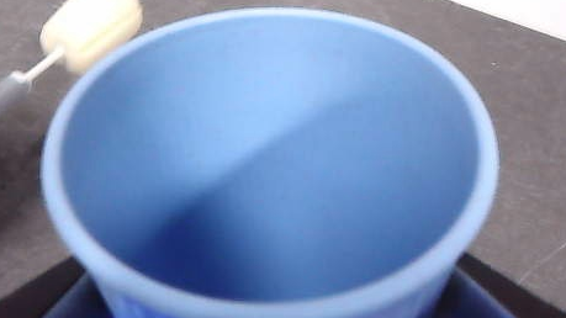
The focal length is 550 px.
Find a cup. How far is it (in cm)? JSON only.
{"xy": [270, 202], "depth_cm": 14.6}
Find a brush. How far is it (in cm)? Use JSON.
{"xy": [19, 85], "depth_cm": 38.9}
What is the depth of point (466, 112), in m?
0.093
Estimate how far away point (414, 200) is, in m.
0.114
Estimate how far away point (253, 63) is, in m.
0.123
